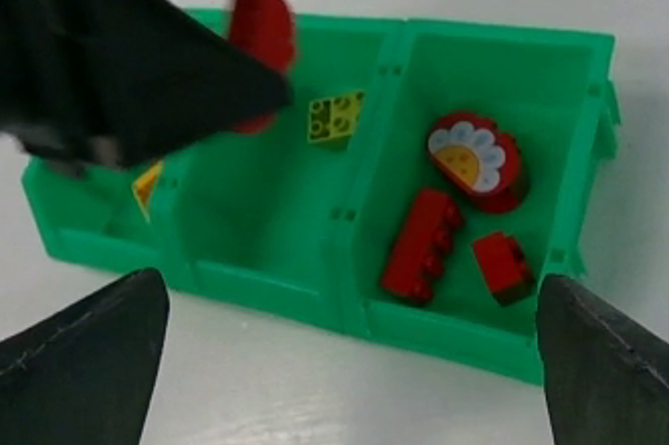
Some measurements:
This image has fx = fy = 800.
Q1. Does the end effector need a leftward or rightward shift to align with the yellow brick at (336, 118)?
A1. left

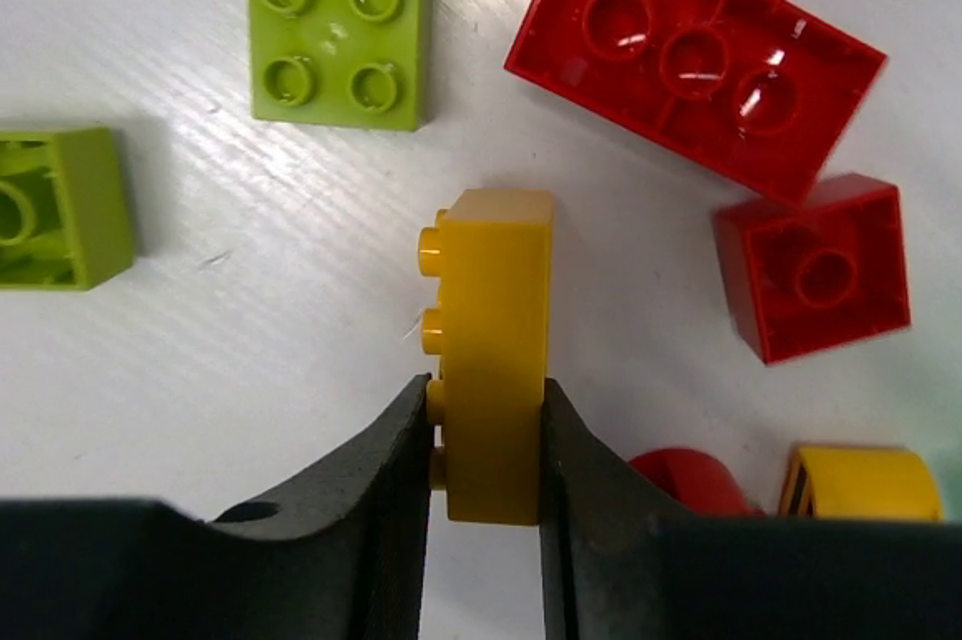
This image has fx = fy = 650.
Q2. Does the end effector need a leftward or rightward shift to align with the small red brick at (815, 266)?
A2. right

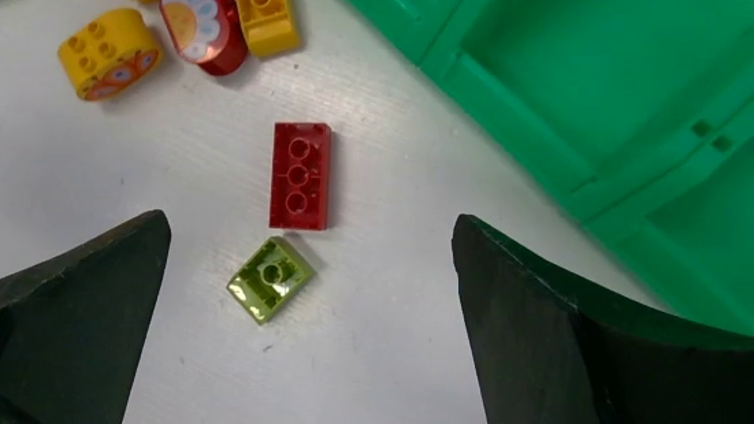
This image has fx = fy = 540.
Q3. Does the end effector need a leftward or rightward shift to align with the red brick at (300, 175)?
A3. left

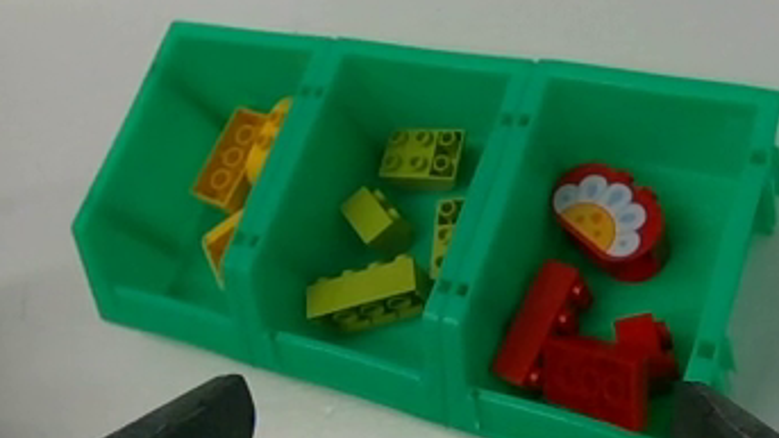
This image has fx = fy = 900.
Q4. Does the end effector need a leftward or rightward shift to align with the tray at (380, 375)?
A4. left

